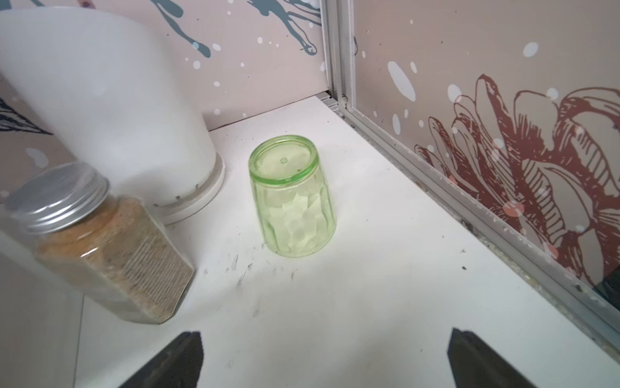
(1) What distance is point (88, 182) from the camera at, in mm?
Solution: 154mm.
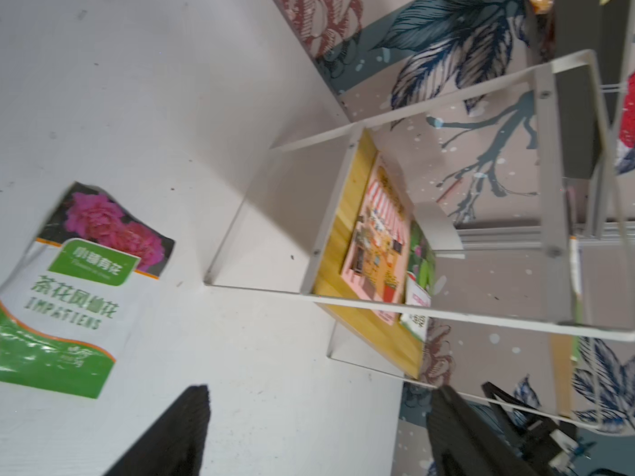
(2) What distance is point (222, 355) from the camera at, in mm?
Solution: 376mm.
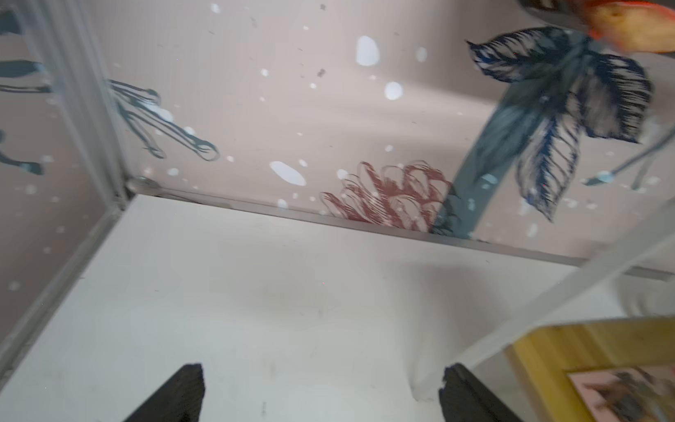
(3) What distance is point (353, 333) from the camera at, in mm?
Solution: 351mm.
